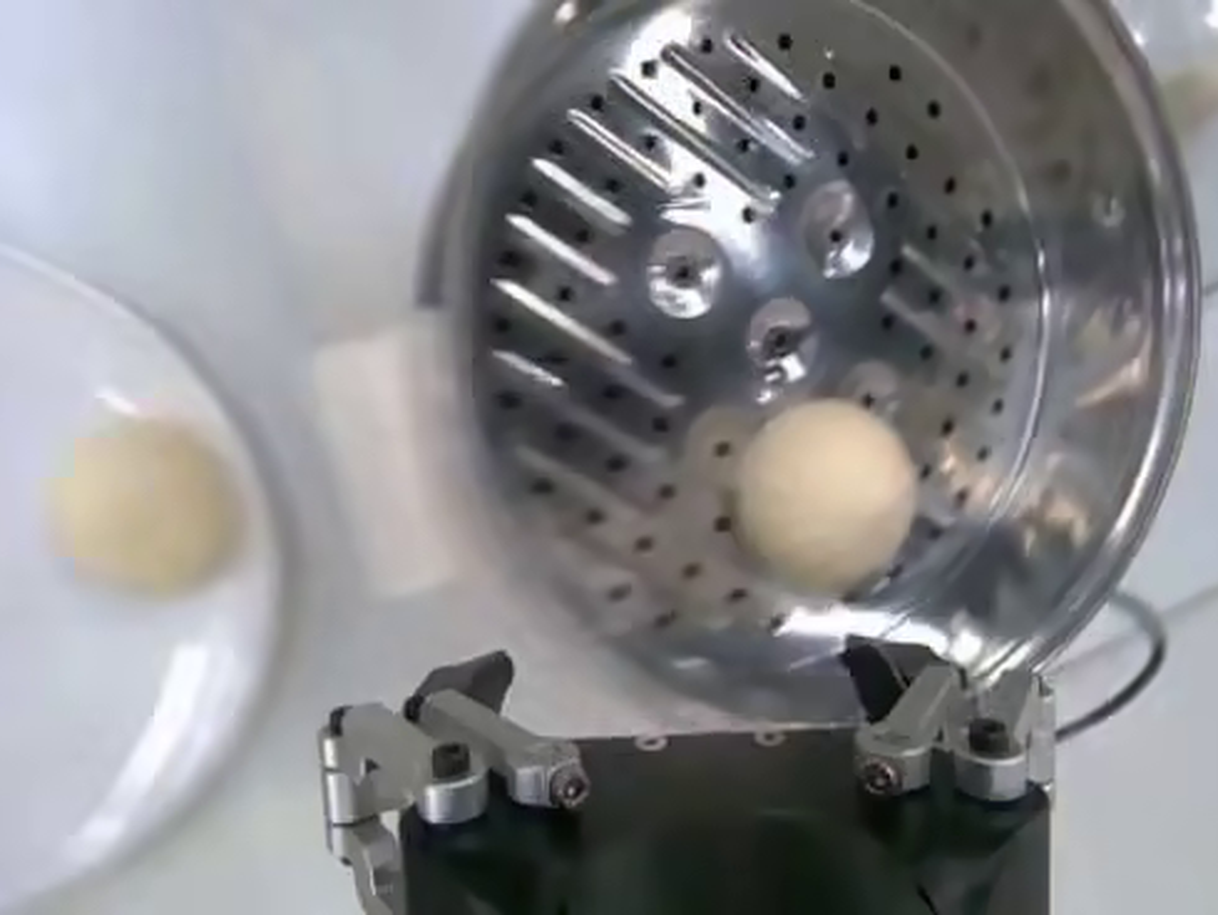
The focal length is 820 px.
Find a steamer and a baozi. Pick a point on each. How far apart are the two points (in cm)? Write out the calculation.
Steamer: at (657, 274), depth: about 32.9 cm
Baozi: at (824, 491), depth: about 31.8 cm
Gap across the image: about 10.8 cm
Depth gap = 32.9 - 31.8 = 1.1 cm
Total distance = sqrt(gap across the image^2 + depth gap^2) = sqrt(10.8^2 + 1.1^2) = 10.9 cm
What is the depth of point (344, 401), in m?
0.255
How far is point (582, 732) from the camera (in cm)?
50.6
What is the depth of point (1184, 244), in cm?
32.3
